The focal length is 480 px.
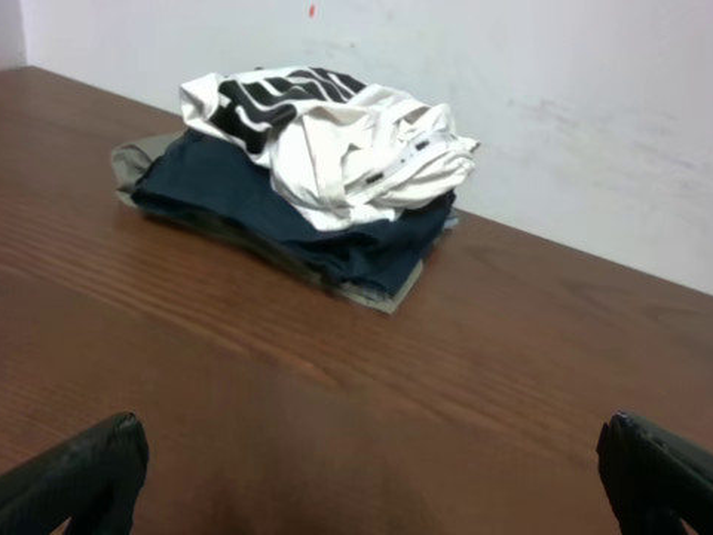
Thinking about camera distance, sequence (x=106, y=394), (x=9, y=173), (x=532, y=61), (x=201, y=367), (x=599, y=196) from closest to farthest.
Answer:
1. (x=106, y=394)
2. (x=201, y=367)
3. (x=9, y=173)
4. (x=532, y=61)
5. (x=599, y=196)

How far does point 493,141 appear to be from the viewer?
1.853 ft

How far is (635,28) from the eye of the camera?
0.48 meters

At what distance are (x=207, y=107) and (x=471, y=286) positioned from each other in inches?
11.25

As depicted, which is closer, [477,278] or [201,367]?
[201,367]

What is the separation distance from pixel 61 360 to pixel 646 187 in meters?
0.60

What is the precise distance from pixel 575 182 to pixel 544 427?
342mm

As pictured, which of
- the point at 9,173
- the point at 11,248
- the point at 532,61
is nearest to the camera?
the point at 11,248

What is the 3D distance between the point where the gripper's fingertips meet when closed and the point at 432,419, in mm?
238

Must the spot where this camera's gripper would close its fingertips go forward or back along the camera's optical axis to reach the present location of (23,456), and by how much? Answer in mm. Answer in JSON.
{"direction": "forward", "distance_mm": 143}

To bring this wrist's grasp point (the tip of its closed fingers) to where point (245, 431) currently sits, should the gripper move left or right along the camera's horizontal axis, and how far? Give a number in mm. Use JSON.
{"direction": "left", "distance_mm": 66}

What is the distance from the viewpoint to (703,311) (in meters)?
0.56

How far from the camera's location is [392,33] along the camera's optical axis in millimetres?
531

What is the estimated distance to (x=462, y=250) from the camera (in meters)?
0.53

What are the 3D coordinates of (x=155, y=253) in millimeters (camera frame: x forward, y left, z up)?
(391, 160, 11)

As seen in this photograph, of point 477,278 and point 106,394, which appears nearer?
point 106,394

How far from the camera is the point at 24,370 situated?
0.905 ft

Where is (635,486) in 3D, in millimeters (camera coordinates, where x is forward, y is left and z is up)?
(83, -49, -39)

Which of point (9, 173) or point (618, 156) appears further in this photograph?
point (618, 156)

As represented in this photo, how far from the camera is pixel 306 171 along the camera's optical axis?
36.6 cm

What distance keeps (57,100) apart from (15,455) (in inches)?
19.22

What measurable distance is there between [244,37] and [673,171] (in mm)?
523

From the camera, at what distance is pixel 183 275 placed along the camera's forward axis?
0.38 meters

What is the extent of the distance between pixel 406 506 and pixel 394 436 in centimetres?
4.5

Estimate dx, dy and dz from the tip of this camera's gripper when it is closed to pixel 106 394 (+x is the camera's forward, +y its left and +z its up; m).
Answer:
(0.181, 0.144, -0.038)

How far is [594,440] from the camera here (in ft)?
1.11

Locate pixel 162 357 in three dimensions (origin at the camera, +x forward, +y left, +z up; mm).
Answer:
(308, 122, -57)
